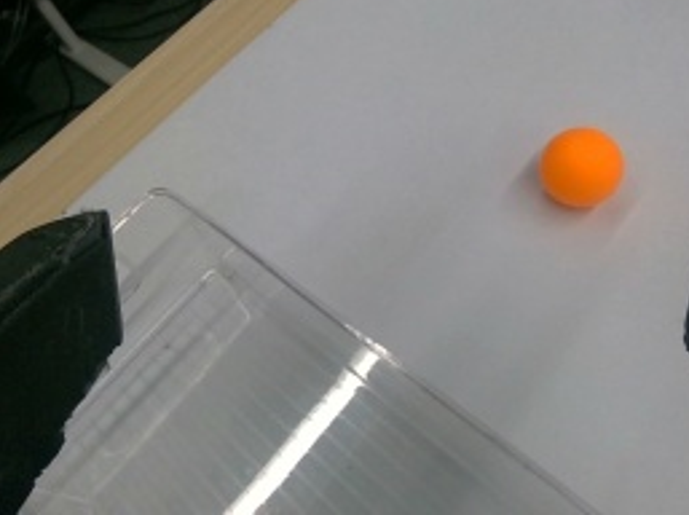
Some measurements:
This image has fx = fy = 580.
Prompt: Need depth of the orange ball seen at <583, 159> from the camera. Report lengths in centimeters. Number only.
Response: 28.2

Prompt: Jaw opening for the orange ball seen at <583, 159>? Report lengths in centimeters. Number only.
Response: 4.0

